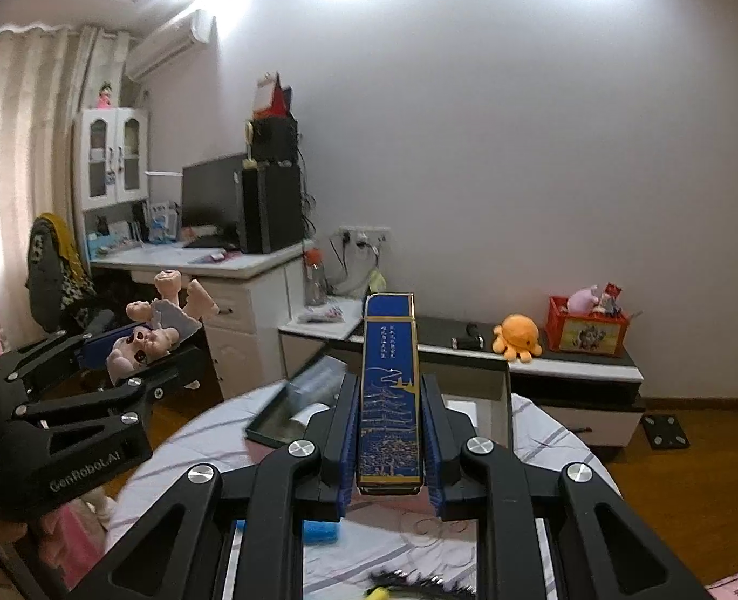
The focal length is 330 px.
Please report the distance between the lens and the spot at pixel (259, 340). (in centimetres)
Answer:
123 centimetres
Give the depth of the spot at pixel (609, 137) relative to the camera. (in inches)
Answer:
38 inches
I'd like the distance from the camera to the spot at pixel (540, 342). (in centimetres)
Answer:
121 centimetres
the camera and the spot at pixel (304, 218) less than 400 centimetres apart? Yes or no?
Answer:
Yes
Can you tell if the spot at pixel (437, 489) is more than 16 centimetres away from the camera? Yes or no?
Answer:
No
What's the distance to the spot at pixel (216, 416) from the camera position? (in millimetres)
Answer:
410 millimetres
